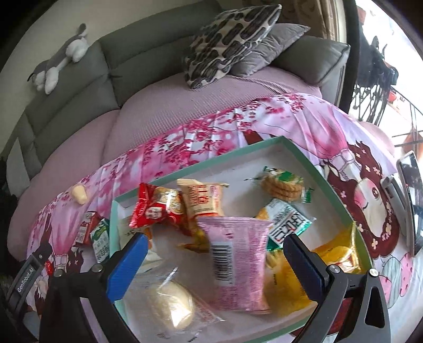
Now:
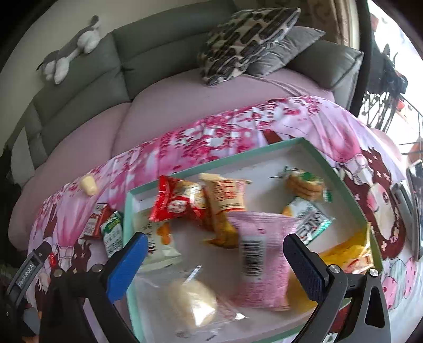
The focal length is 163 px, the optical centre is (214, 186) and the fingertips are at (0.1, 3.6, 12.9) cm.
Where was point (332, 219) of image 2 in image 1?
[312, 220]
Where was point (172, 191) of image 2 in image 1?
[151, 198]
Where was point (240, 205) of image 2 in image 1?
[212, 210]
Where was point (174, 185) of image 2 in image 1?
[152, 192]
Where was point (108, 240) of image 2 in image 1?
[96, 247]
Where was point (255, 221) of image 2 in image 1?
[224, 225]
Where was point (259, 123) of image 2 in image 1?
[240, 124]
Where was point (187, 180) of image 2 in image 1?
[164, 186]
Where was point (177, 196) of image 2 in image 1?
[154, 203]
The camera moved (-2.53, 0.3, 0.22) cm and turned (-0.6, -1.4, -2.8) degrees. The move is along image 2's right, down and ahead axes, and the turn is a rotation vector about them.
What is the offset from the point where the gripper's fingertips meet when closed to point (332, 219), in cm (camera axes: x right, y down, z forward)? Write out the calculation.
Same point in image 1: (312, 220)
Lens distortion: too large to triangulate
Estimated depth ≈ 16.6 cm
Right of the camera ≈ 15.1 cm
Down from the camera ≈ 4.2 cm
Offset = (right, down, depth) - fingertips = (15.1, 4.2, 16.6) - (0.1, 3.6, 12.9) = (15.0, 0.6, 3.7) cm
Would the fingertips close on that exact spot? no
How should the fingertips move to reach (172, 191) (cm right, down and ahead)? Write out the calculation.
Same point in image 1: (151, 198)
Lens distortion: too large to triangulate
Estimated depth ≈ 19.5 cm
Right of the camera = (x - centre x) × depth / focal length = (172 - 214) × 19.5 / 163 = -5.0 cm
Down from the camera = (y - centre y) × depth / focal length = (191 - 186) × 19.5 / 163 = 0.6 cm
Offset = (right, down, depth) - fingertips = (-5.0, 0.6, 19.5) - (0.1, 3.6, 12.9) = (-5.1, -3.0, 6.6) cm
Would the fingertips close on that exact spot? no
